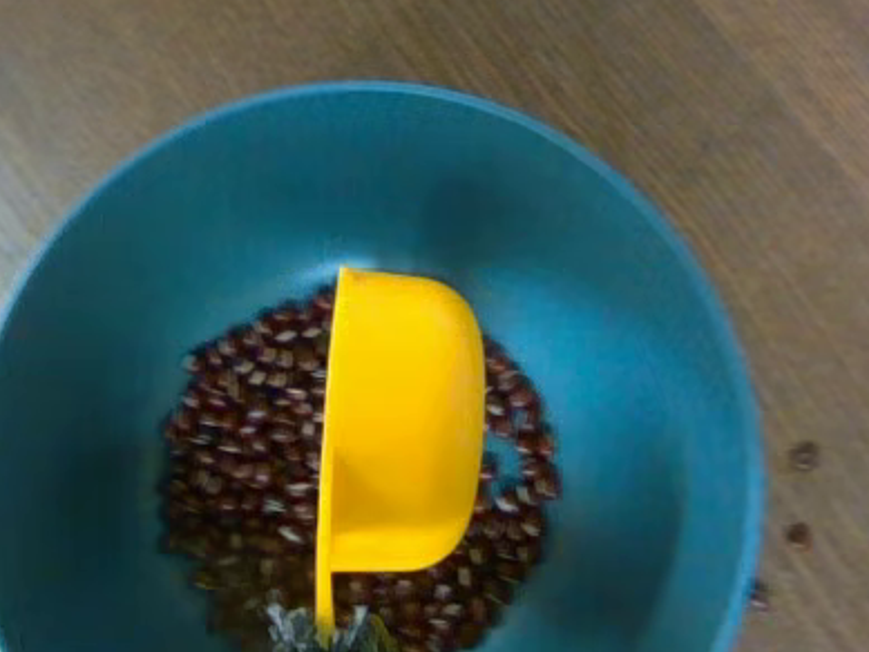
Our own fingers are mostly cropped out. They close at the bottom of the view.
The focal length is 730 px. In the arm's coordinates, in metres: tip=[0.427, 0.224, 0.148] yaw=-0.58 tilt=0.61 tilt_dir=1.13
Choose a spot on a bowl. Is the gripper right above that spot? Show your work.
Bowl: pixel (380, 175)
Going straight down, the gripper lands at: (380, 576)
Offset right in the image ≈ 0.002 m
Offset up in the image ≈ 0.103 m
Image right, in the arm's axes = (cos(yaw), sin(yaw)) = (cos(-0.58), sin(-0.58)) = (0.836, -0.548)
Image up, in the arm's axes = (-sin(yaw), cos(yaw)) = (0.548, 0.836)
Move = offset right · image right + offset up · image up = 0.002 · (0.836, -0.548) + 0.103 · (0.548, 0.836) = (0.058, 0.085) m
Goal = tip + move = (0.427, 0.224) + (0.058, 0.085) = (0.485, 0.309) m
Distance to move = √(0.058² + 0.085²) = 0.103 m
Lined up (within 0.02 m)? 0.103 ≥ 0.02, so no
